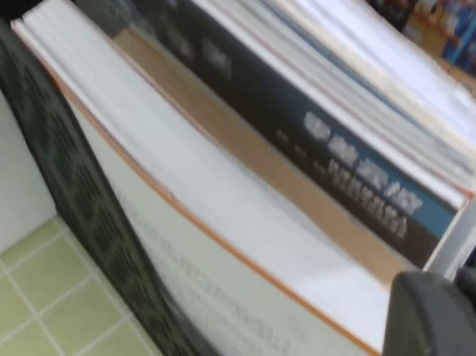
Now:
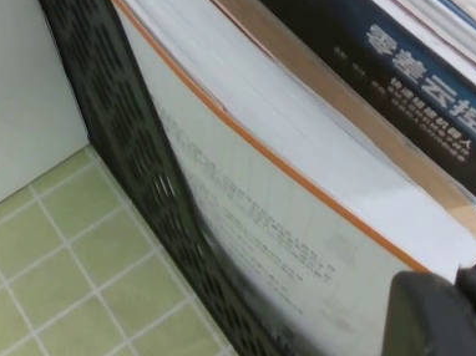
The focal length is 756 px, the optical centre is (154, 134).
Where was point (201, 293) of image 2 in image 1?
out of view
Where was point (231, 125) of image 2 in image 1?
[180, 211]
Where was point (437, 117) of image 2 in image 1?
[374, 196]
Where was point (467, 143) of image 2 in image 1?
[404, 221]
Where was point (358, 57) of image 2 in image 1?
[298, 140]
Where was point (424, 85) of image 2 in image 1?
[359, 167]
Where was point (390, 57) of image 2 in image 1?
[326, 141]
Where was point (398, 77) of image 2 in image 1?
[335, 159]
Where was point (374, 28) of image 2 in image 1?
[309, 115]
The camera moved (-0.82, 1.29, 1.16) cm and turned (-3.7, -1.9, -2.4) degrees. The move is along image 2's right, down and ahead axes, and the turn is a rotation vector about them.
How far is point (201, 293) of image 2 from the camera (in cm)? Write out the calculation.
Same point in image 1: out of view, so can't triangulate
Depth ≈ 50.1 cm
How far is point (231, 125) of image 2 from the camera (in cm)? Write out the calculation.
Same point in image 1: (180, 211)
Lens distortion: small
Corrected for the turn = (180, 211) rotated by (3.7, 1.9, 2.4) degrees = (203, 164)
Disparity in y = 164 - 125 = 39 px
Pixels from centre = 164 - 134 = 30 px
Depth = (focal length · move down - pixels from centre · move ahead) / disparity = (756 · 1.29 - 30 · 1.16) / 39 = (975.24 - 34.8) / 39 = 940.44 / 39 = 24.1 cm
